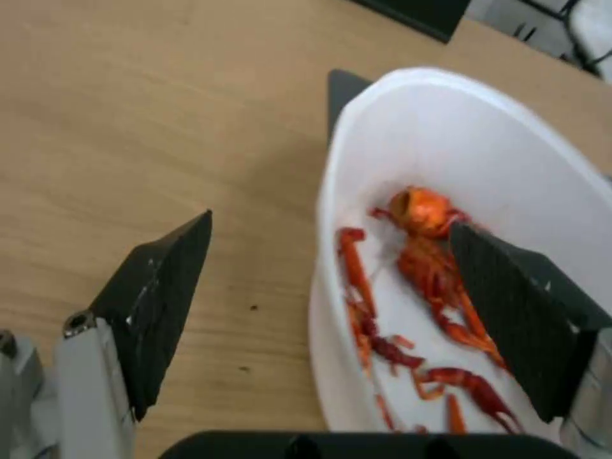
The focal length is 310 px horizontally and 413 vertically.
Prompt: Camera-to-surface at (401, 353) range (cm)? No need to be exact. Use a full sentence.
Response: Along the camera's viewing axis, the surface at (401, 353) is 21 centimetres out.

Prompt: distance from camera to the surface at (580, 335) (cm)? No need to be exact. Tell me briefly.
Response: The depth at the surface at (580, 335) is 7 centimetres.

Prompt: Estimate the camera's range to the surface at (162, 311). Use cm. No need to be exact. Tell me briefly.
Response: The surface at (162, 311) sits 9 centimetres from the camera.

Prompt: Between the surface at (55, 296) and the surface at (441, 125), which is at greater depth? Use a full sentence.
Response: Seen from the camera, of the surface at (55, 296) and the surface at (441, 125) the further one is the surface at (441, 125).

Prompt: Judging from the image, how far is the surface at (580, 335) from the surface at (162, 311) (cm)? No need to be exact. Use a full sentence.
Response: The real-world distance between the surface at (580, 335) and the surface at (162, 311) is approximately 11 centimetres.

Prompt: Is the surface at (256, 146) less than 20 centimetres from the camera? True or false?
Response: False

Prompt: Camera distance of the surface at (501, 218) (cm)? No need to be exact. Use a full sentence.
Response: The z-distance from the camera to the surface at (501, 218) is 24 centimetres.

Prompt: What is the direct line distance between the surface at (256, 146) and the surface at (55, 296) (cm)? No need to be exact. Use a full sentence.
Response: The actual distance between the surface at (256, 146) and the surface at (55, 296) is close to 16 centimetres.

